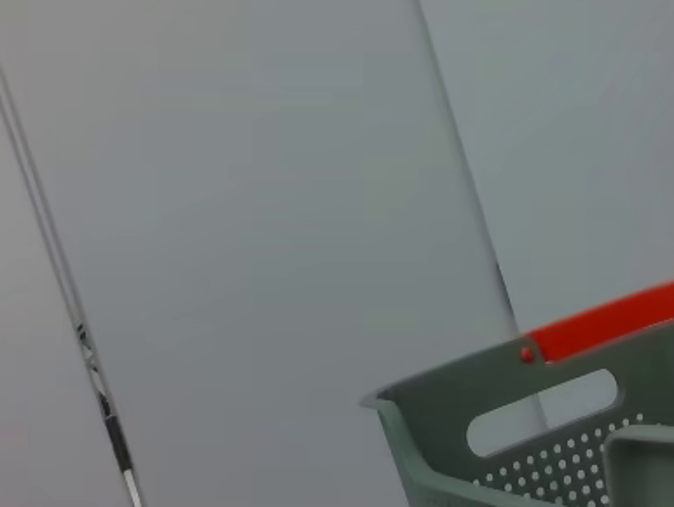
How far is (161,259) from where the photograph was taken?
887mm

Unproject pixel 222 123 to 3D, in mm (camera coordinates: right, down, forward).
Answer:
(-98, -112, 911)

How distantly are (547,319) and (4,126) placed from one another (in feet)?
1.574

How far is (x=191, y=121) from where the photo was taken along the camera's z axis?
90.3 centimetres

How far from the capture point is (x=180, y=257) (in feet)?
2.924

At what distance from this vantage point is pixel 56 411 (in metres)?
0.854

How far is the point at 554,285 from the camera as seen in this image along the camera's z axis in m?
0.889

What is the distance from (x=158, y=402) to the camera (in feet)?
2.878

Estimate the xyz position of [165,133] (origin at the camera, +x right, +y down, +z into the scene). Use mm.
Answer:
(-145, -101, 896)

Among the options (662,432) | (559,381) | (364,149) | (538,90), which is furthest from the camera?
(364,149)

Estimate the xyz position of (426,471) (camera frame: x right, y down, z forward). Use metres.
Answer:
(0.046, 0.112, 0.544)

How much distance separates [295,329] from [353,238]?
9.6 cm

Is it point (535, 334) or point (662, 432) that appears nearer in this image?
point (662, 432)

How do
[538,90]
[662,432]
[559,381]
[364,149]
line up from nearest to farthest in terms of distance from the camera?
1. [662,432]
2. [559,381]
3. [538,90]
4. [364,149]

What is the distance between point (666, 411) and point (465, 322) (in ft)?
0.964

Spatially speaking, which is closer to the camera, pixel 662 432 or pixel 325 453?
pixel 662 432

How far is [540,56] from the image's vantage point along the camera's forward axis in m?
0.817

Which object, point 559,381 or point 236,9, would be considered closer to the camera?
point 559,381

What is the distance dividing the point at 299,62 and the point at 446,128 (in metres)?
0.148

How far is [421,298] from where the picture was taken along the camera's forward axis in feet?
3.121

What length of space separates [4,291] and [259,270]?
0.205 meters

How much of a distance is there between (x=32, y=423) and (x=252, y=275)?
21.2 centimetres

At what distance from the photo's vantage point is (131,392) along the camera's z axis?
0.872 meters
